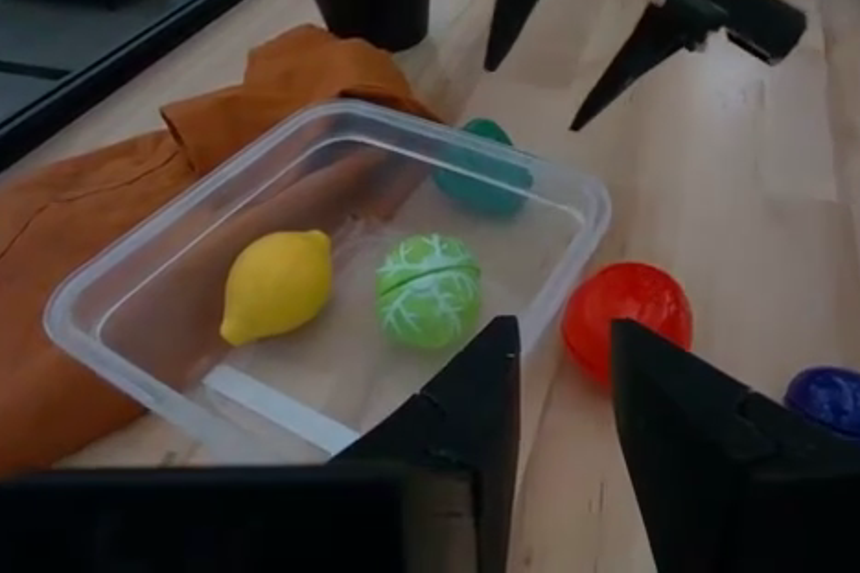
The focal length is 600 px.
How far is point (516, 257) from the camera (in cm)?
32.1
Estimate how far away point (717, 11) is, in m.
0.25
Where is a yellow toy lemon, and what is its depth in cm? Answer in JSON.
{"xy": [280, 271], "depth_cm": 26.4}
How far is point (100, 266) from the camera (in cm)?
23.0
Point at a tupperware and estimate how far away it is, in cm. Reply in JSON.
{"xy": [277, 398], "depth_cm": 26.4}
